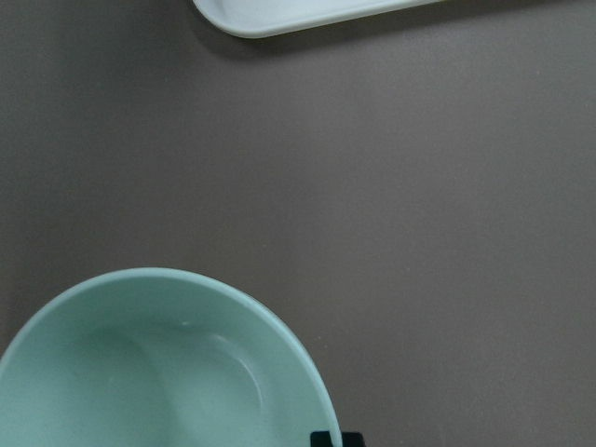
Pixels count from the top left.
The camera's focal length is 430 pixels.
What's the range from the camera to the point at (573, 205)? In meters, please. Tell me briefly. The camera sees the point at (573, 205) at a depth of 0.221 meters.
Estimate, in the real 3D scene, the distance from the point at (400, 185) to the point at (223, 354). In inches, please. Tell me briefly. The real-world distance between the point at (400, 185) and the point at (223, 354) is approximately 4.8 inches.
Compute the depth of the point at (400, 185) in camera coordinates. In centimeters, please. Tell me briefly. In camera coordinates, the point at (400, 185) has a depth of 22.6 centimeters.
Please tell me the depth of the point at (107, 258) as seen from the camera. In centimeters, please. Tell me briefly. From where the picture was taken, the point at (107, 258) is about 23.0 centimeters away.
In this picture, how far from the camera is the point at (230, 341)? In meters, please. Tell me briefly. In this image, the depth of the point at (230, 341) is roughly 0.190 meters.
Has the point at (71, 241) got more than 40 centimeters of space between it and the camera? no
